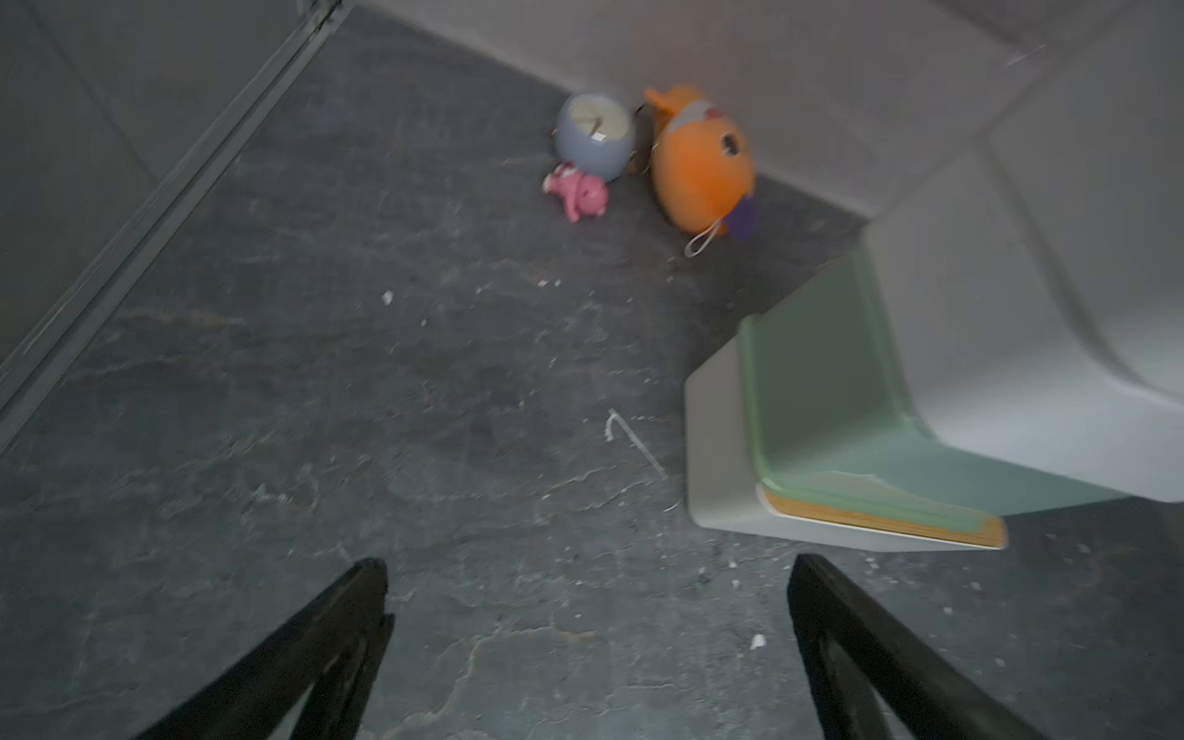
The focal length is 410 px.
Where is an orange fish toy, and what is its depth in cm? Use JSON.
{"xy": [700, 160], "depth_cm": 38.7}
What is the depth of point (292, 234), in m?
0.331
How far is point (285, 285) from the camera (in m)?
0.314
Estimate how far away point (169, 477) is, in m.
0.248
